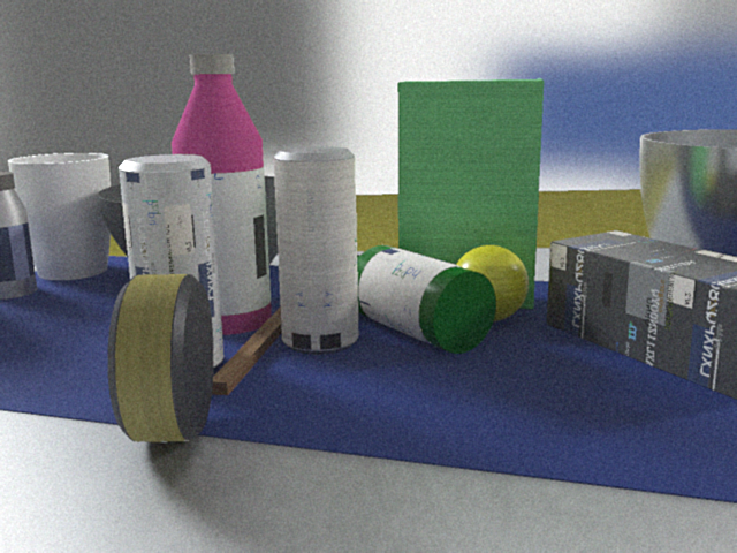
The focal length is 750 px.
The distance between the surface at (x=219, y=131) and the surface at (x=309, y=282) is 0.12 meters.
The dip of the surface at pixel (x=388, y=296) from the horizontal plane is 80°.
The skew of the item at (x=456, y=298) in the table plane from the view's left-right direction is 54°.
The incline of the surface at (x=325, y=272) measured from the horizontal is 90°.
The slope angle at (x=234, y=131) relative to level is 64°.
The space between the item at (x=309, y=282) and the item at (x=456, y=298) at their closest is 0.01 meters.
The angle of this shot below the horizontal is 15°.
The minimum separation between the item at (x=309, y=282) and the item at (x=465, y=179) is 0.08 meters.
